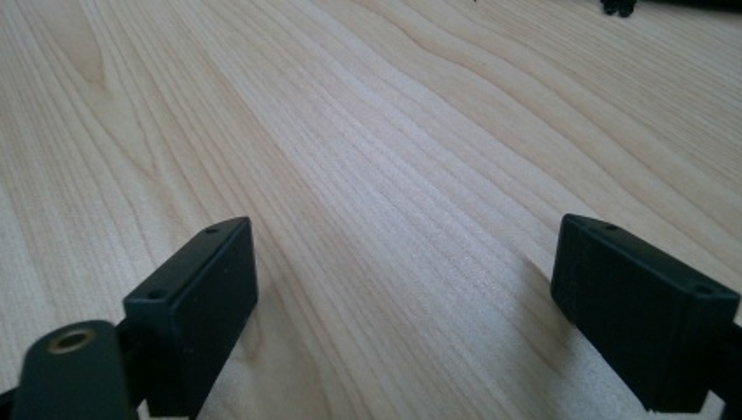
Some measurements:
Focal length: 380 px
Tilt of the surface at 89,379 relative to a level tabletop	41 deg
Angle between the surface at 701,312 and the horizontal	44 deg
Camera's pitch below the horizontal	61 deg
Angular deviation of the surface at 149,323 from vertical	47 deg
